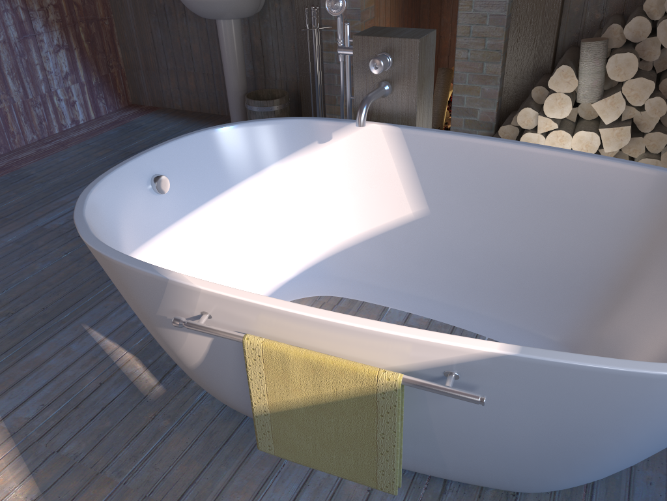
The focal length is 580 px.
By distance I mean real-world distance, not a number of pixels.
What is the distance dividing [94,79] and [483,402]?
435 cm

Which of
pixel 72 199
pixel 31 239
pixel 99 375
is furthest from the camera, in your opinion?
pixel 72 199

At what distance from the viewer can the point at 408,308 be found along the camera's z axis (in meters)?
2.26

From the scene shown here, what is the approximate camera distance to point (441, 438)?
1339 mm

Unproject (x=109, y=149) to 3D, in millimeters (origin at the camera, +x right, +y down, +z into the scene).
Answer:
(-1534, -688, 3950)

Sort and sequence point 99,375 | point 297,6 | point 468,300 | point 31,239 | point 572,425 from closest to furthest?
1. point 572,425
2. point 99,375
3. point 468,300
4. point 31,239
5. point 297,6

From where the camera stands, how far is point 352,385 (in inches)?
47.5

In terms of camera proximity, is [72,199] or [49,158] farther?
[49,158]

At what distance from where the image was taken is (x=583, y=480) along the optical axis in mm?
1368

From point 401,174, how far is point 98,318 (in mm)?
1322

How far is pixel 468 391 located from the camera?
1112mm

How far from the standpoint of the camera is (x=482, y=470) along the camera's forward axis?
55.4 inches

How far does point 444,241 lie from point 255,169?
80 cm

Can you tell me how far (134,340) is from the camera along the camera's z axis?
217cm

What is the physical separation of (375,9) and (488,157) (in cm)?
224

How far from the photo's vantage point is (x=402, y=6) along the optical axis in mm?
4267

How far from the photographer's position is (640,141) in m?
2.88

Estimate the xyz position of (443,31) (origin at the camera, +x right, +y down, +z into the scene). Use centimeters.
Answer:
(88, -175, 462)

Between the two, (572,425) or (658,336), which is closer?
(572,425)

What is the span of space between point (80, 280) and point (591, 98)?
254 cm

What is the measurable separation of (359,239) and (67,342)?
3.90 feet

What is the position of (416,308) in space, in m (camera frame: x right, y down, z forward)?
(0.32, 0.23, 2.26)

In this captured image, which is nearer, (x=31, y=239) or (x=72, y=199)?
(x=31, y=239)
